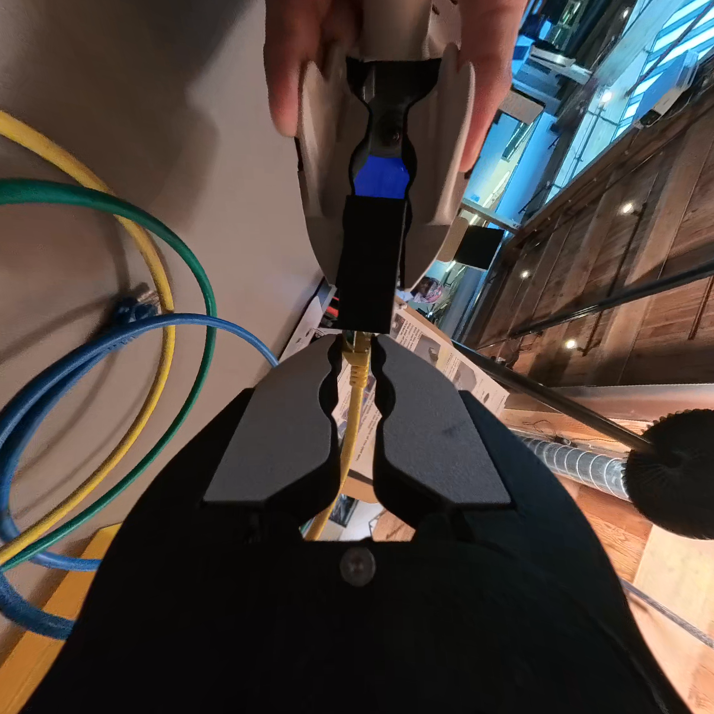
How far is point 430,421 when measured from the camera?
83 mm

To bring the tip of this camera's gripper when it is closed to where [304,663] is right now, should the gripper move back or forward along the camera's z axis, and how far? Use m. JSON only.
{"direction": "back", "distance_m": 0.104}

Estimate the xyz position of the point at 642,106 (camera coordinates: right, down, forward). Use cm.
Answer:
(365.3, -320.1, 383.4)

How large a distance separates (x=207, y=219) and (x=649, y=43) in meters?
7.582

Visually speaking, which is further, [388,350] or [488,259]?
[488,259]

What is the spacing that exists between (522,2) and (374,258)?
0.096m

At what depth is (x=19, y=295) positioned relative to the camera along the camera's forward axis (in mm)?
112

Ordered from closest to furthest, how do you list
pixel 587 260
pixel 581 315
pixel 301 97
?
pixel 301 97, pixel 581 315, pixel 587 260

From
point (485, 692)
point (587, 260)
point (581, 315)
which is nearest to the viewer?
point (485, 692)

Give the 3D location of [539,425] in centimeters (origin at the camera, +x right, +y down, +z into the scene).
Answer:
(193.3, 72.5, 318.1)

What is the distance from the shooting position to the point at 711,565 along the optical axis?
185.8 centimetres

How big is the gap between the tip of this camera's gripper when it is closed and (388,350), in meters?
0.034

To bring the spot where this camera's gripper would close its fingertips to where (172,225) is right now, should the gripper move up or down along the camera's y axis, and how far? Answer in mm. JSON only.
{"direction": "up", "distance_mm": 64}

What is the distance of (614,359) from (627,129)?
370.6 centimetres

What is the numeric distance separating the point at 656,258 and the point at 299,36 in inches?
194.95

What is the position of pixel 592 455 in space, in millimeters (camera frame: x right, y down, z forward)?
(1742, 727, 2215)

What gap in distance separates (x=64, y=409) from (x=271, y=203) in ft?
0.655

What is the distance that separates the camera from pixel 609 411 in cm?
229.6

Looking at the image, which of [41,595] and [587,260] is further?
[587,260]

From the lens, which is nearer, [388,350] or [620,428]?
[388,350]

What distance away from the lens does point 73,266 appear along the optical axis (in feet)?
0.409

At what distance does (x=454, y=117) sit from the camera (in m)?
0.109

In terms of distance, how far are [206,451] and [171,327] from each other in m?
0.135

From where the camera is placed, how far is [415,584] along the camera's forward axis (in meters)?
0.048

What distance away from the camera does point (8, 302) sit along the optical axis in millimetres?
109

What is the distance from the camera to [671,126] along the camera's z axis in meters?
4.049

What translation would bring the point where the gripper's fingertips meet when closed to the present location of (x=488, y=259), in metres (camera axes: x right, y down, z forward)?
(0.820, -0.597, 1.720)
